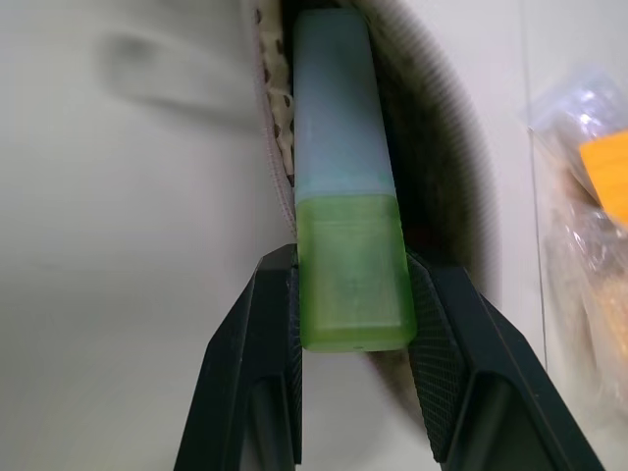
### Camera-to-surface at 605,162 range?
29.3cm

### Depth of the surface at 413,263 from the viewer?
8.1cm

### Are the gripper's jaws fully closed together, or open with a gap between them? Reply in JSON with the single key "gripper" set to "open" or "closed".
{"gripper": "open"}

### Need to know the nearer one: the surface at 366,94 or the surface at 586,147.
the surface at 366,94

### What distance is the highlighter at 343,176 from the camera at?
9.2cm

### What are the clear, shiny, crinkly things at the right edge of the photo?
Clear plastic bags

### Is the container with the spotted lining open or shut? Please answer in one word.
Open

